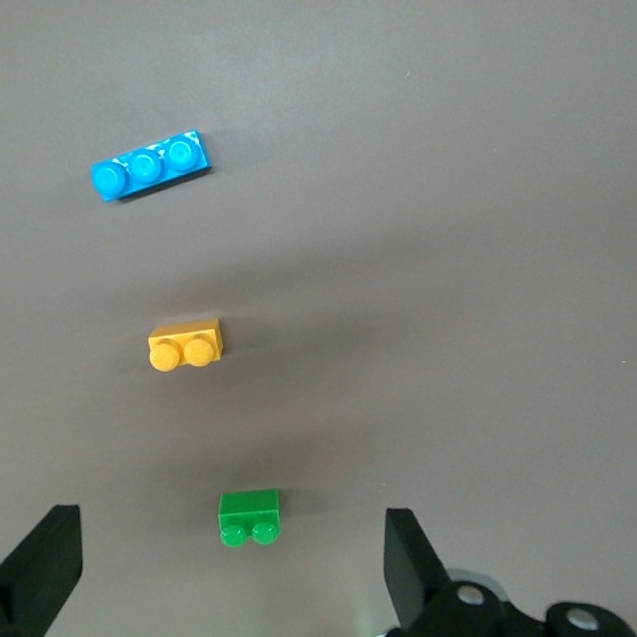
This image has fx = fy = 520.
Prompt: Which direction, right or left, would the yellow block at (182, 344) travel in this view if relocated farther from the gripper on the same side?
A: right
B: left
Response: B

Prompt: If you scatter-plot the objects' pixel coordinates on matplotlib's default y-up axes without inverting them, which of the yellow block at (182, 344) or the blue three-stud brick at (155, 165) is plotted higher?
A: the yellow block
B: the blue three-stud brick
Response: A

